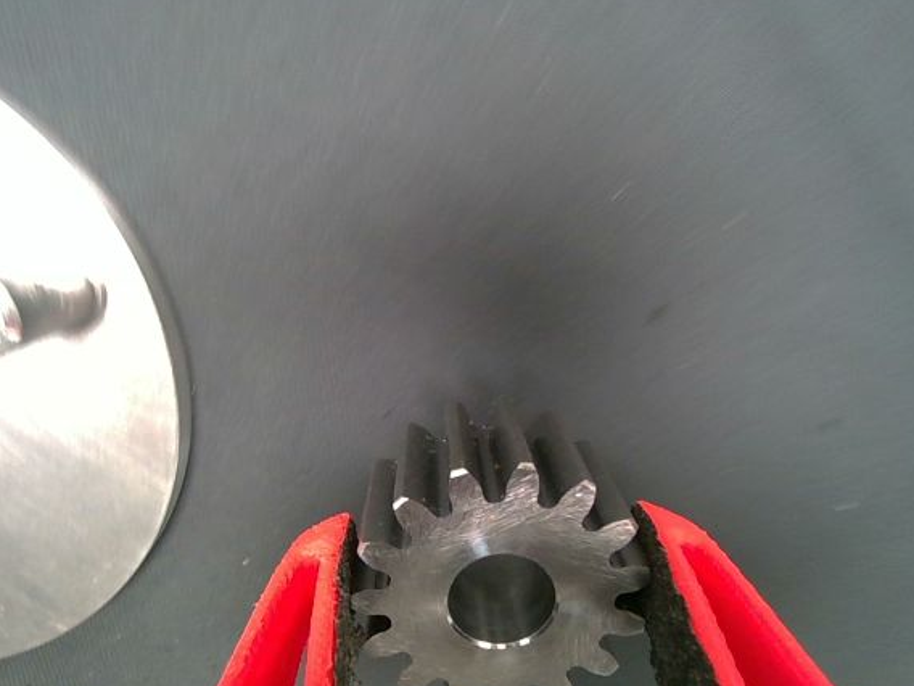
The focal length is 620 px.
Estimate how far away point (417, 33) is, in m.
0.107
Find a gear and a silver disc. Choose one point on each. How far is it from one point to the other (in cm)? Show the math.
Gear: at (494, 538), depth ≈ 8.2 cm
Silver disc: at (47, 506), depth ≈ 12.9 cm
Difference across the image ≈ 9.0 cm
Depth difference = 12.9 - 8.2 = 4.7 cm
Distance = √(difference across the image² + depth difference²) = √(9.0² + 4.7²) = 10.2 cm
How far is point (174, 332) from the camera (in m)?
0.121
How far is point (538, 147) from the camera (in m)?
0.114
